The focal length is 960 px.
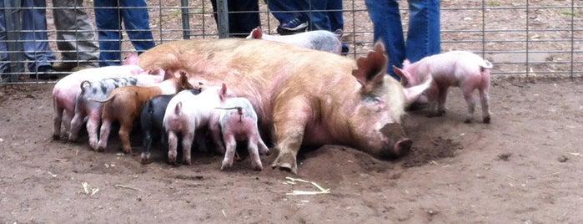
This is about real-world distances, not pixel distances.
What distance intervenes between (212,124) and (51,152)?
1058 mm

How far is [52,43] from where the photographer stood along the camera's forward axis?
33.5 ft

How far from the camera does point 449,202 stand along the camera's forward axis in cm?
490

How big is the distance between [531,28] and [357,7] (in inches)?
90.4

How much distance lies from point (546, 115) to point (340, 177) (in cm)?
206

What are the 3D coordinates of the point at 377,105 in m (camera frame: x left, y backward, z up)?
(-0.52, -5.80, 0.04)

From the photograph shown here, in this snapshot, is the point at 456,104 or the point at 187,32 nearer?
the point at 456,104

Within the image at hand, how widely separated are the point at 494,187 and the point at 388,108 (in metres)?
0.96

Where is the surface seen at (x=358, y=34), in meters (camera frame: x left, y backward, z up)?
(-0.71, -10.13, 0.82)

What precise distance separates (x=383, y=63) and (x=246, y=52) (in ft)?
3.85

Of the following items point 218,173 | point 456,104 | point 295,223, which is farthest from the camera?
point 456,104

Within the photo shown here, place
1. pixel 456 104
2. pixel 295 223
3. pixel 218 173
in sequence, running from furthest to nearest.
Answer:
pixel 456 104 > pixel 218 173 > pixel 295 223

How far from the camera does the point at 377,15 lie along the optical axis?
7.05 meters

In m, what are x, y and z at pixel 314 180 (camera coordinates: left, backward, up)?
(-0.13, -5.40, -0.38)

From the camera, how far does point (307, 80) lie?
20.3ft

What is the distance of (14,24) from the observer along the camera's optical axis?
847cm

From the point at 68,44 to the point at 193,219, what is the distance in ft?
14.9

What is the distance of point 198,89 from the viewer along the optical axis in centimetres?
610

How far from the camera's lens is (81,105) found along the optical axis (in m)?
6.02

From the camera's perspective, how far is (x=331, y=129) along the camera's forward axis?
5.95 m

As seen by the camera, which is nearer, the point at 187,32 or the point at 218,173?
the point at 218,173

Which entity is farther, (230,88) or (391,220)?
(230,88)

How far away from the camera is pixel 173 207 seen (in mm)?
4789
